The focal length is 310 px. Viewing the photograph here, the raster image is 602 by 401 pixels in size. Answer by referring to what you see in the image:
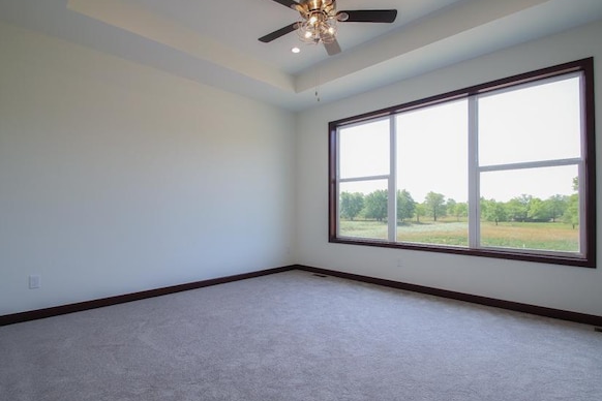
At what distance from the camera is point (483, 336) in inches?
104

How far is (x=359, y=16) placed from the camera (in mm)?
2548

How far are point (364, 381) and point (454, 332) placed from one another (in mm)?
1219

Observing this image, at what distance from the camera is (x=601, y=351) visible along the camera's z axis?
2328mm

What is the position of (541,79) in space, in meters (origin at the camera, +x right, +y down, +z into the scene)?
(2.52, -1.28, 3.23)

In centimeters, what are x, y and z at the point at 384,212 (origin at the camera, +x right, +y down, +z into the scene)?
(123, 17, 461)

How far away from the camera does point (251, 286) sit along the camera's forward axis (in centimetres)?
436

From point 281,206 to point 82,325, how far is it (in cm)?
322

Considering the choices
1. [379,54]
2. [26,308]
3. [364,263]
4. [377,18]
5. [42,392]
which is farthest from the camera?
[364,263]

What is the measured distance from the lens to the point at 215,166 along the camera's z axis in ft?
15.0

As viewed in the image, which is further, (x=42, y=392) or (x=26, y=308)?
(x=26, y=308)

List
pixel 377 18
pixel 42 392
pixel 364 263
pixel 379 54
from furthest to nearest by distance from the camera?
1. pixel 364 263
2. pixel 379 54
3. pixel 377 18
4. pixel 42 392

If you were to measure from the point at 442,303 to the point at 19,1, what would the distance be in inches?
197

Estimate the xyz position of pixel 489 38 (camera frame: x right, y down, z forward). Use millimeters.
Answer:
(1943, -1665, 3173)

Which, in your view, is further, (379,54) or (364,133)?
(364,133)

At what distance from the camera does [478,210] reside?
366cm

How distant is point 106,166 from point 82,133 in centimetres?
41

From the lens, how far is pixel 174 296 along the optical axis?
3931mm

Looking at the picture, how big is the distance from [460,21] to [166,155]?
3.67m

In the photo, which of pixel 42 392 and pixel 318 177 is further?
pixel 318 177

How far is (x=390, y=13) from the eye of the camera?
97.7 inches

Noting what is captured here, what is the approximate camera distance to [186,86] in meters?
4.25

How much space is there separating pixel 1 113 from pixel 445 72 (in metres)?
4.76
